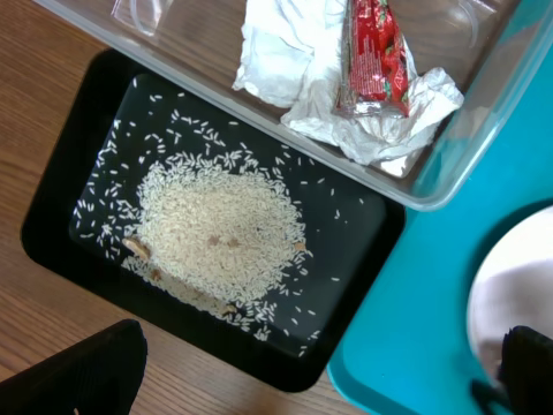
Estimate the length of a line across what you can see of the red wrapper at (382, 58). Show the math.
Actual size ≈ 4.8 cm
Edges: (341, 58), (406, 58)
Apparent size = 406 - 341 = 65 px
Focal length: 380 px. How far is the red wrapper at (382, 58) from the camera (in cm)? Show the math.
Distance from the camera = focal length * actual size / apparent size = 380 * 4.8 / 65 = 28.1 cm
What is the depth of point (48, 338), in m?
0.35
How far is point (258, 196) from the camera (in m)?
0.32
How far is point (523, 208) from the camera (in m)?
0.32
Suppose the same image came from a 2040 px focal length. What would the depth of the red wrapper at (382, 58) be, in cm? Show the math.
Distance from the camera = focal length * actual size / apparent size = 2040 * 4.8 / 65 = 150.6 cm
